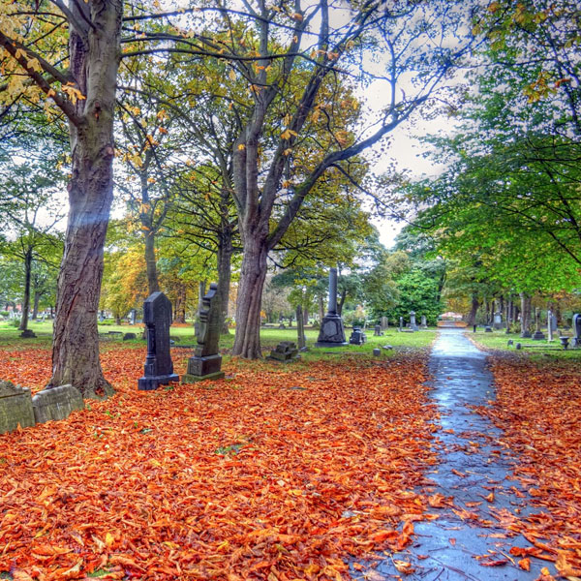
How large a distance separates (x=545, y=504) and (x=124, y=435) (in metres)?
4.25

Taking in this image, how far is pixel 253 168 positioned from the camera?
1123 cm

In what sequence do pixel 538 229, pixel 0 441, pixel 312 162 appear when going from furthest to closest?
pixel 312 162, pixel 538 229, pixel 0 441

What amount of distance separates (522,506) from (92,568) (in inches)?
123

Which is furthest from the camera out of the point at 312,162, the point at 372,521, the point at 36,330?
the point at 36,330

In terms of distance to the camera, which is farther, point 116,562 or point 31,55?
point 31,55

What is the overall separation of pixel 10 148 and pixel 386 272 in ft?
65.8

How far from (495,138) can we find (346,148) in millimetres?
4055

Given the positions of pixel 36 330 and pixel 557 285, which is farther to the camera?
pixel 36 330

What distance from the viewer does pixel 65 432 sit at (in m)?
4.49

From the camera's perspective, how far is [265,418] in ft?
17.6

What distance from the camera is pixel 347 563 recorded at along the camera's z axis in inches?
91.8

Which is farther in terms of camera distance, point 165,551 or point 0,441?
point 0,441

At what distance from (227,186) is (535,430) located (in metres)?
10.9

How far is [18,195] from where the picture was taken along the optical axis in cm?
1631

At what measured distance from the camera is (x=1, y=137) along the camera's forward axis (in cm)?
1437

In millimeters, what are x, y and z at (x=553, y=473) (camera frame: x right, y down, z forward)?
(2525, 1762, 3691)

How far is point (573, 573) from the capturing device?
87.4 inches

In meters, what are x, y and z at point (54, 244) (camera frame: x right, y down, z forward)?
(-11.73, -2.29, 19.12)

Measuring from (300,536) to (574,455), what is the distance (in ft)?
11.2

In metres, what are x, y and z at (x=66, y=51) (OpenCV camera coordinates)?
(-5.62, -5.99, 9.64)

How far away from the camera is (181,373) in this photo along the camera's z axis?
9.12 meters

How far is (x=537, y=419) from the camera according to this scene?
5.66 meters
